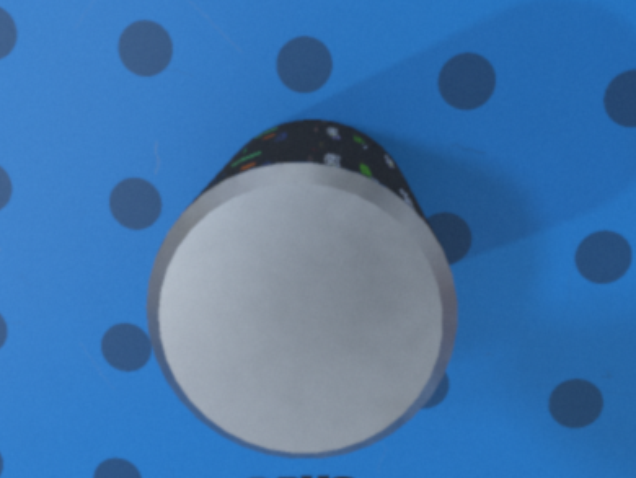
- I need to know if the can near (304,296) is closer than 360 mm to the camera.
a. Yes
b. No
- a. Yes
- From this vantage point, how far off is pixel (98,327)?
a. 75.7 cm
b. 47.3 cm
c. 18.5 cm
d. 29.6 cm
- d. 29.6 cm
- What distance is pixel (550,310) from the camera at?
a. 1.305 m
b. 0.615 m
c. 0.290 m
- c. 0.290 m
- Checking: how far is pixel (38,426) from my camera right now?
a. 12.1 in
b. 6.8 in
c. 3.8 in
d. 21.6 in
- a. 12.1 in
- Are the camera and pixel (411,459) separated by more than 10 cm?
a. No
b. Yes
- b. Yes
